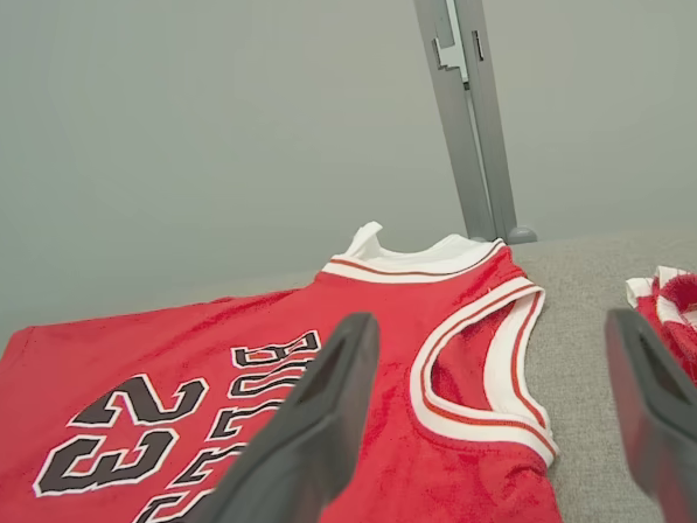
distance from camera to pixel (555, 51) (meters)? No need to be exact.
0.63
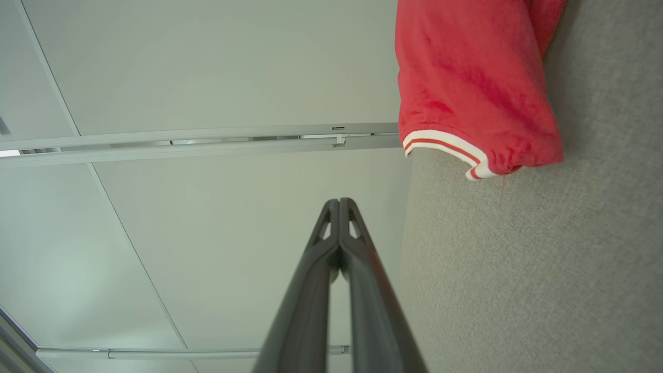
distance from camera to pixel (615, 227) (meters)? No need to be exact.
0.10
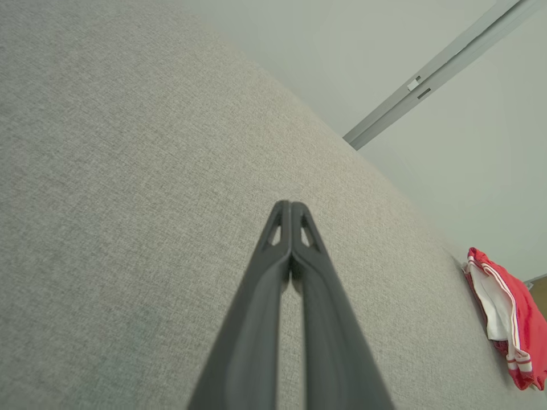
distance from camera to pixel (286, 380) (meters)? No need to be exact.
0.18
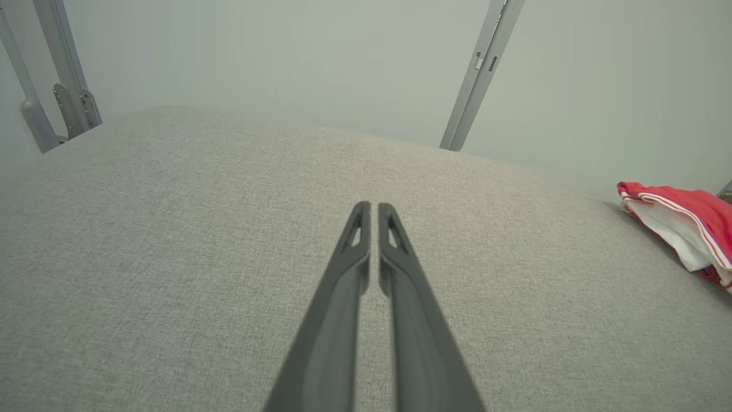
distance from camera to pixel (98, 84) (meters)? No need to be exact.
0.68
